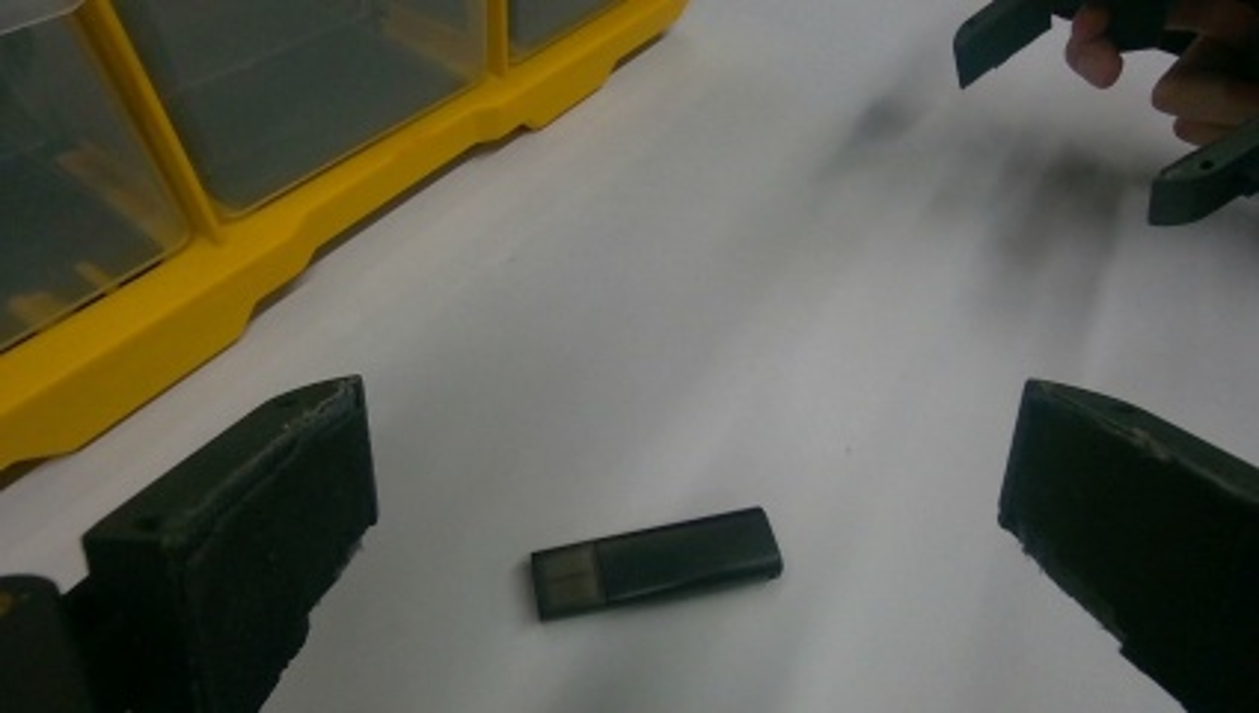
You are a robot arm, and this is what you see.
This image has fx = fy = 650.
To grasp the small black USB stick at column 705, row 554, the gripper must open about 1.5 cm.
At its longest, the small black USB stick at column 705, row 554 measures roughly 5.9 cm.
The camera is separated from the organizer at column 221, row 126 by 16.4 cm.
